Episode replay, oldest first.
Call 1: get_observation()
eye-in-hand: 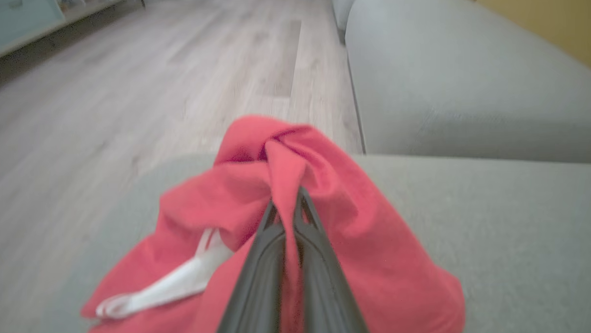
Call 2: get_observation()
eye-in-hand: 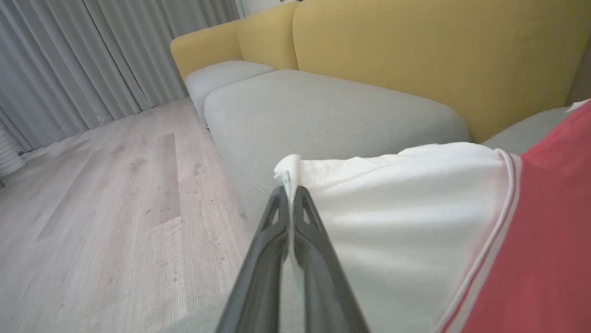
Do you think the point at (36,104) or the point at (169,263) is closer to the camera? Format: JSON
{"answer": "point at (169,263)"}
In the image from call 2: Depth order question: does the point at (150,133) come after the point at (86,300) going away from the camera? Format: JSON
{"answer": true}
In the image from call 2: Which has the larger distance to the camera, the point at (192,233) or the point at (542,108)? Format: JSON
{"answer": "point at (192,233)"}
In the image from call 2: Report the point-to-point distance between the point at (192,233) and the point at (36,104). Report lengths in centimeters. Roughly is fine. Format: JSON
{"answer_cm": 305}
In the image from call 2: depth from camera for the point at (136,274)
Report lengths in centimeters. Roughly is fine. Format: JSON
{"answer_cm": 77}
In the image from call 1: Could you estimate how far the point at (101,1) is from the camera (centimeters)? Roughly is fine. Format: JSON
{"answer_cm": 169}
